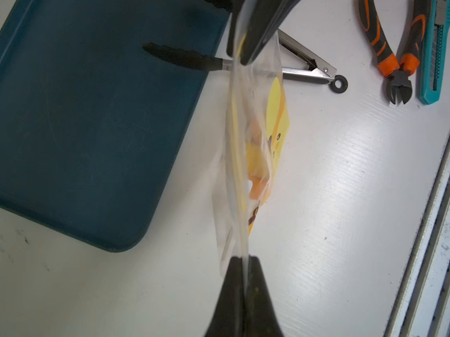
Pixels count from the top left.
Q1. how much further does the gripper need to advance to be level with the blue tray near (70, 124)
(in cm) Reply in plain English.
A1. Looks like 18.5 centimetres.

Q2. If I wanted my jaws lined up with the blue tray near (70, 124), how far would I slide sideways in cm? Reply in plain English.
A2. Looks like 22.0 centimetres to the left.

